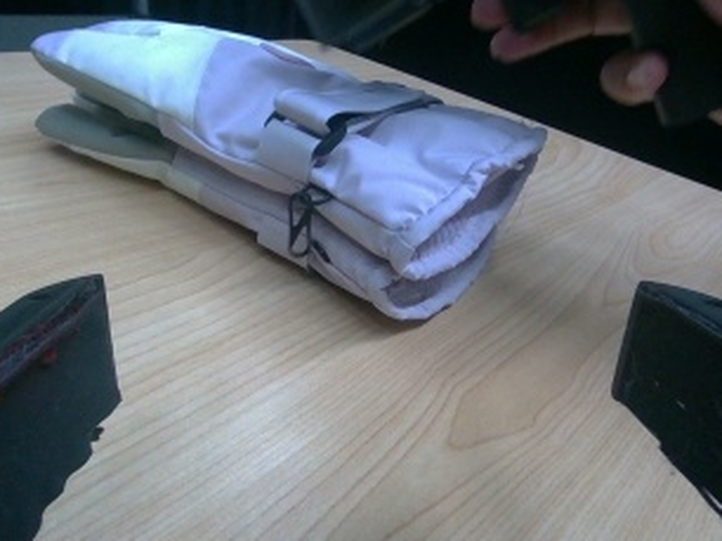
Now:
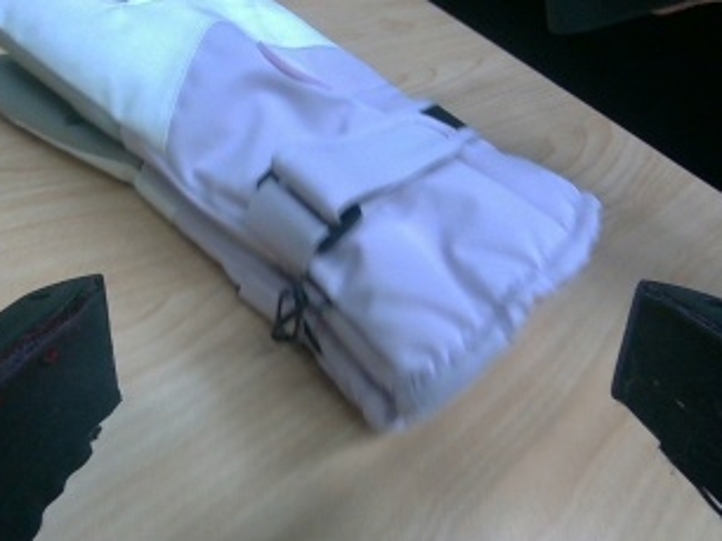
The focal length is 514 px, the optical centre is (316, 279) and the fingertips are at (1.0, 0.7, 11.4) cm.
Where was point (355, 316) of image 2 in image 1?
[349, 196]
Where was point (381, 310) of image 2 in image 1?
[368, 186]
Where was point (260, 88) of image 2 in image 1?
[262, 71]
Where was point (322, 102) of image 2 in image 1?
[310, 74]
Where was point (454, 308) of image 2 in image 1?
[427, 181]
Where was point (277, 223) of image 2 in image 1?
[281, 147]
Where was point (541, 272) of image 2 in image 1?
[496, 156]
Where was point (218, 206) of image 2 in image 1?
[236, 154]
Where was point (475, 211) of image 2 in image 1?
[439, 131]
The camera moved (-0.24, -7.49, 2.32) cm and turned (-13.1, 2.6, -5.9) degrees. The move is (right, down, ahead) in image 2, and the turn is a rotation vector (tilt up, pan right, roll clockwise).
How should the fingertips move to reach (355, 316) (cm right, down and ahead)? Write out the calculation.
Same point in image 1: (349, 196)
Lens distortion: small
With the camera's turn undone = (349, 196) rotated by (13.1, -2.6, 5.9) degrees = (342, 72)
Parallax in y = 72 - 316 = -244 px
Pixels from centre = 72 - 279 = -207 px
Depth = (focal length · move down - pixels from centre · move ahead) / parallax = (514 · (-7.49) - (-207) · 2.32) / (-244) = (-3849.86 - (-480.24)) / (-244) = -3369.62 / (-244) = 13.8 cm
Right of the camera = (x - centre x) · depth / focal length = (355 - 316) · 13.8 / 514 = 1.0 cm
Down from the camera = (y - centre y) · depth / focal length = (316 - 279) · 13.8 / 514 = 1.0 cm
From the fingertips = (right, down, depth) - fingertips = (1.0, 1.0, 13.8) - (1.0, 0.7, 11.4) = (0.0, 0.3, 2.4) cm
Between the fingers? no
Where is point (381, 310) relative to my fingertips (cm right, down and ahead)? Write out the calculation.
Same point in image 1: (368, 186)
Lens distortion: small
With the camera's turn undone = (368, 186) rotated by (13.1, -2.6, 5.9) degrees = (364, 63)
Parallax in y = 63 - 310 = -247 px
Pixels from centre = 63 - 279 = -216 px
Depth = (focal length · move down - pixels from centre · move ahead) / parallax = (514 · (-7.49) - (-216) · 2.32) / (-247) = (-3849.86 - (-501.12)) / (-247) = -3348.74 / (-247) = 13.6 cm
Right of the camera = (x - centre x) · depth / focal length = (381 - 316) · 13.6 / 514 = 1.7 cm
Down from the camera = (y - centre y) · depth / focal length = (310 - 279) · 13.6 / 514 = 0.8 cm
From the fingertips = (right, down, depth) - fingertips = (1.7, 0.8, 13.6) - (1.0, 0.7, 11.4) = (0.7, 0.1, 2.2) cm
Between the fingers? no
